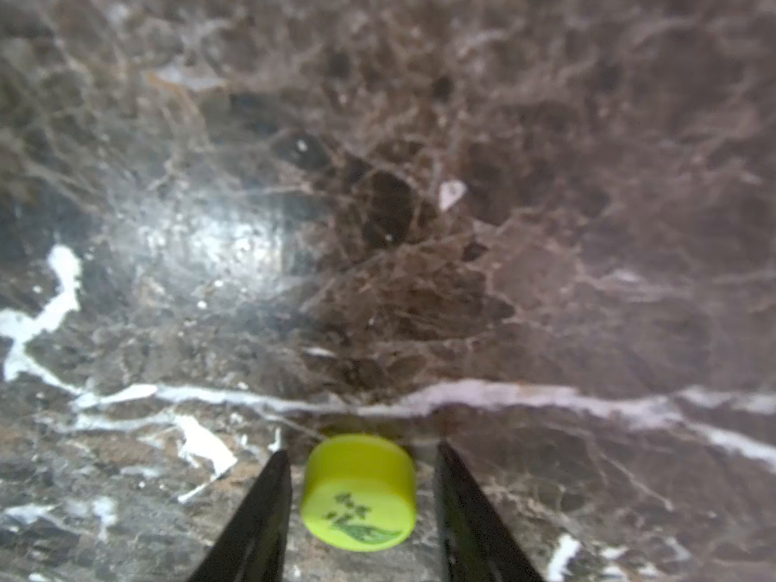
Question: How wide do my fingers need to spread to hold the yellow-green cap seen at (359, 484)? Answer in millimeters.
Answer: 27

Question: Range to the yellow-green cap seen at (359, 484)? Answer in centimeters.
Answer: 8.7

